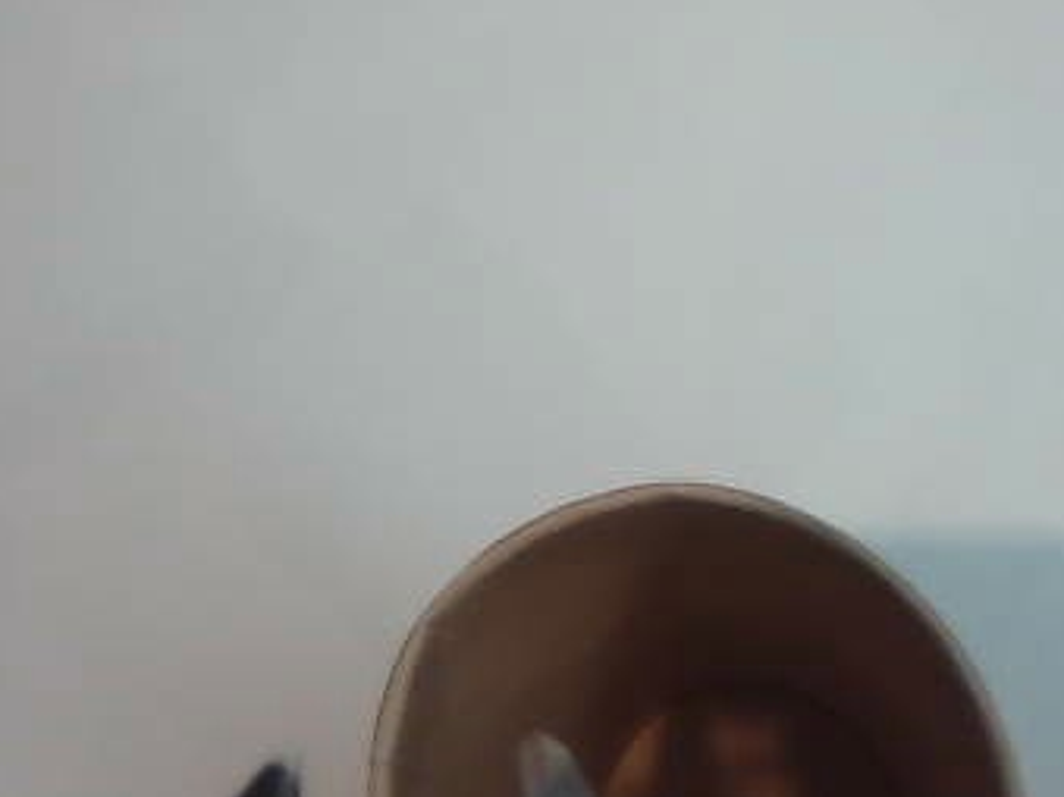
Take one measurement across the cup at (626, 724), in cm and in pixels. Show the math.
Physical size ~ 7.4 cm
Endpoints: (375, 724), (993, 724)
Size in the image = 993 - 375 = 618 px
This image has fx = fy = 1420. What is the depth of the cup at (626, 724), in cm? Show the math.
Depth = focal length * physical size / size in the image = 1420 * 7.4 / 618 = 17.0 cm
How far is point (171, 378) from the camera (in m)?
0.31
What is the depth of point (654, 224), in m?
0.30
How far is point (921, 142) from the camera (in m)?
0.30
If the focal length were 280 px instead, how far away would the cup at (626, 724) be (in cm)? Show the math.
Depth = focal length * physical size / size in the image = 280 * 7.4 / 618 = 3.4 cm
